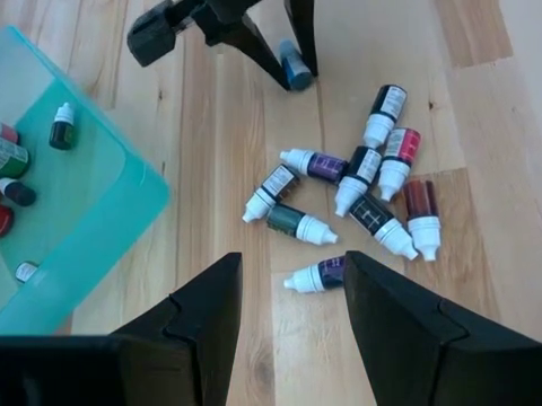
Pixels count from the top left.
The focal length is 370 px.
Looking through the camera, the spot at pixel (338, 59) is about 11.4 inches away.
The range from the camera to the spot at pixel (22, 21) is 18.2 inches.
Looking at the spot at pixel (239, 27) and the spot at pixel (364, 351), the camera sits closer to the spot at pixel (364, 351).
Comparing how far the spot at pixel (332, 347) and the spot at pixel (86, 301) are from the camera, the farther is the spot at pixel (86, 301).
